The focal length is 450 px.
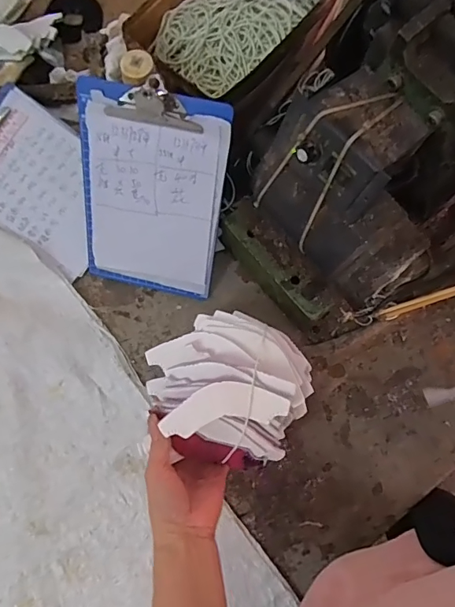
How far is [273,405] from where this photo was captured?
1.346 feet

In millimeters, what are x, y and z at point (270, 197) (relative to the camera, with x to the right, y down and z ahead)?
(41, -100, 426)

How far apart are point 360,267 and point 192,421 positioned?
20.2cm

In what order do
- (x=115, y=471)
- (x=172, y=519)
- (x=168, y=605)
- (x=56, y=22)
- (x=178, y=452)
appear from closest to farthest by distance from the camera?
(x=168, y=605), (x=172, y=519), (x=178, y=452), (x=115, y=471), (x=56, y=22)

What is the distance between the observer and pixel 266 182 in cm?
42.4

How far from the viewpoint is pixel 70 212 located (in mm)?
551

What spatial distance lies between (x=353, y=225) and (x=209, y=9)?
30.6 centimetres

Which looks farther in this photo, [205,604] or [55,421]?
[55,421]

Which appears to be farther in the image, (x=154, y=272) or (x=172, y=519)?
(x=154, y=272)

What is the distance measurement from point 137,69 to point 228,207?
19.5 centimetres

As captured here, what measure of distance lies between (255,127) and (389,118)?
0.438 ft

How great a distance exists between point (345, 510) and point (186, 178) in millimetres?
387

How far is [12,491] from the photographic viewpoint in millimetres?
487

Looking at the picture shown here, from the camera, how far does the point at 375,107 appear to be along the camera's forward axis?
363 mm

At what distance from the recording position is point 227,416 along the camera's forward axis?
410mm

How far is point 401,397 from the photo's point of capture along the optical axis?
51.4 centimetres

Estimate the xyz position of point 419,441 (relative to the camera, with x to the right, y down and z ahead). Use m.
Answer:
(0.215, 0.154, 0.506)

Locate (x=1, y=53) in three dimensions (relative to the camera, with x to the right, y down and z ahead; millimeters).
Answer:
(-299, -329, 596)

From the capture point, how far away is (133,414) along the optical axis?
1.663 ft

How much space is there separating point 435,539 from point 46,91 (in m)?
0.640

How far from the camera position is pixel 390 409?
1.678 ft

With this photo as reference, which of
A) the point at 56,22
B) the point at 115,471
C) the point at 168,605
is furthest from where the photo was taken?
the point at 56,22

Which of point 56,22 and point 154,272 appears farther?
point 56,22
